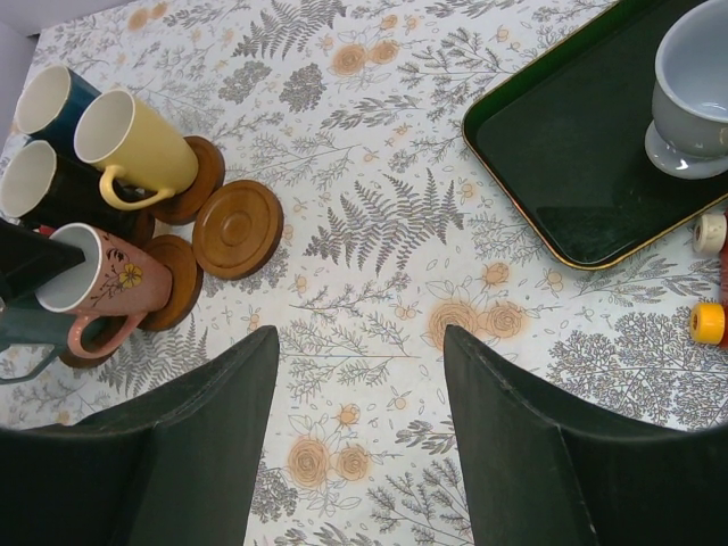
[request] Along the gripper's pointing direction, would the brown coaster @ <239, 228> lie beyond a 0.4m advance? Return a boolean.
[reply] False
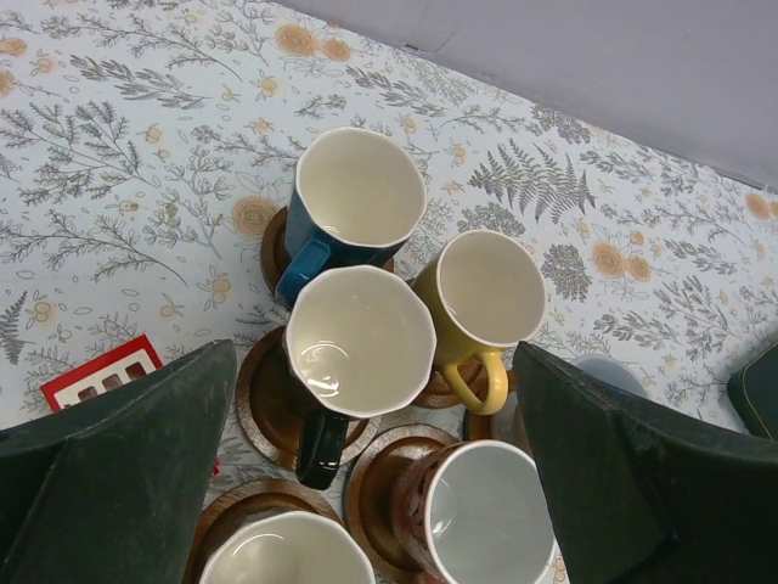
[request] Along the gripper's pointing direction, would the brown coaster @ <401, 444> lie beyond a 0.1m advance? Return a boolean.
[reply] False
